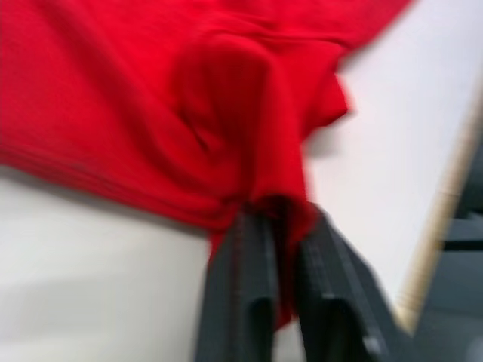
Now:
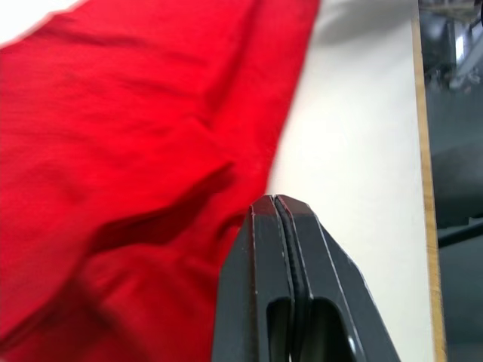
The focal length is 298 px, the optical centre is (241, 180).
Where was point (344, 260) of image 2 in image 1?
on the gripper
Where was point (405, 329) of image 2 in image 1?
[395, 174]
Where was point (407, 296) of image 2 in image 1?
[407, 153]
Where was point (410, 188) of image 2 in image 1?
[442, 83]
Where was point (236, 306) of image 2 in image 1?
on the gripper
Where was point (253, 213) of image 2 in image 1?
on the gripper
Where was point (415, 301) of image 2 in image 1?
[412, 160]
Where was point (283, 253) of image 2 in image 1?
on the gripper
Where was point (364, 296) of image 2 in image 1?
on the gripper
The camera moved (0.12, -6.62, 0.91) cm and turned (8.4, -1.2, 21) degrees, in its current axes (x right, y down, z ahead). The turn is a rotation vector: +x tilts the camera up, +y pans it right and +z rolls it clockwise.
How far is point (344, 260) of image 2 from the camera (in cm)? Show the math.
In image 1: it moves with the camera, so can't triangulate
Estimated depth: about 6.4 cm
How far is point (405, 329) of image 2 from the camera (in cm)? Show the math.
In image 1: (395, 174)
Lens distortion: small
With the camera's turn undone = (395, 174) rotated by (-8.4, 1.2, -21) degrees = (397, 161)
Parallax in y = 161 - 329 = -168 px
Pixels from centre = 161 - 180 = -19 px
Depth = (focal length * move down - pixels from centre * move ahead) / parallax = (298 * (-6.62) - (-19) * 0.91) / (-168) = (-1972.76 - (-17.29)) / (-168) = -1955.47 / (-168) = 11.6 cm
